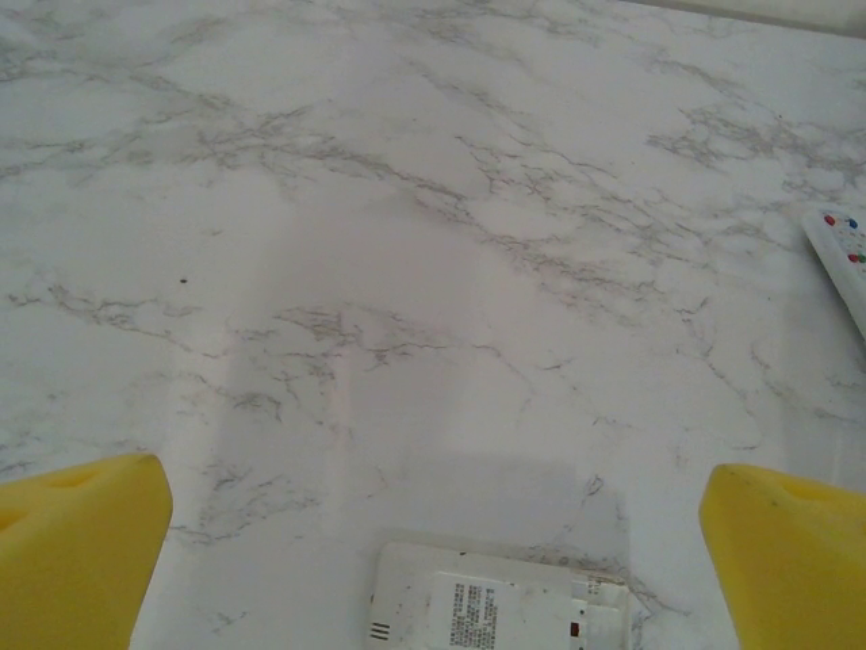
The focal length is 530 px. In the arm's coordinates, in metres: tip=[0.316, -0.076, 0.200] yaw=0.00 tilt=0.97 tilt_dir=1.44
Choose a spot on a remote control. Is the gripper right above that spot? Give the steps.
Remote control: at (846, 255)
Spot straight below the gripper: (365, 540)
Offset right in the picture ≈ 0.319 m
Offset up in the picture ≈ 0.190 m
Picture right, in the arm's axes = (cos(yaw), sin(yaw)) = (cos(0.00), sin(0.00)) = (1.000, 0.000)
Picture up, in the arm's axes = (-sin(yaw), cos(yaw)) = (0.000, 1.000)
Move = offset right × picture right + offset up × picture up = 0.319 × (1.000, 0.000) + 0.190 × (0.000, 1.000) = (0.319, 0.190) m
Goal = tip + move = (0.316, -0.076) + (0.319, 0.190) = (0.635, 0.114) m
Length of the move = √(0.319² + 0.190²) = 0.371 m
Lined up (within 0.02 m)? 0.371 ≥ 0.02, so no
